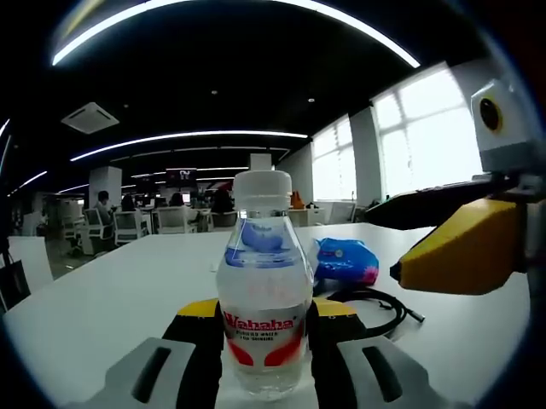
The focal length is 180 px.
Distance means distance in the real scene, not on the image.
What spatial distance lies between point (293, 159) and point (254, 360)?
6282 millimetres

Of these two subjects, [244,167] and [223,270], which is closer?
[223,270]

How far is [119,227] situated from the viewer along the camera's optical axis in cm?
258.9

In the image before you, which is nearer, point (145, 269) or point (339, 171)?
point (145, 269)

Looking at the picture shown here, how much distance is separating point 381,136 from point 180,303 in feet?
10.51

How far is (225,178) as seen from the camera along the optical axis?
5.78 metres

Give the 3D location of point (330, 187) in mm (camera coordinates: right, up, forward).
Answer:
(1442, 667, 4184)

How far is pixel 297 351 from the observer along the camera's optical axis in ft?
0.29

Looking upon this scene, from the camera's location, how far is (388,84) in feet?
5.95

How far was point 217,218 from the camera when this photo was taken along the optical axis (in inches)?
112.75

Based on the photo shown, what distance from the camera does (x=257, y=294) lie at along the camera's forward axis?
0.266 ft

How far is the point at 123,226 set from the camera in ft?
8.58

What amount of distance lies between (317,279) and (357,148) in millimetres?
3384

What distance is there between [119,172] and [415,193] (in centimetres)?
668.3

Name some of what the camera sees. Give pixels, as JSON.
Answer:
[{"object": "white table", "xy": [111, 298]}]

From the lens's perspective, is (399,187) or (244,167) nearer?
(399,187)

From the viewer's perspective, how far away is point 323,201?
426.9 centimetres

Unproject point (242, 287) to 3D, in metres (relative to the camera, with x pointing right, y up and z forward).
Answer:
(-0.014, -0.035, 0.083)
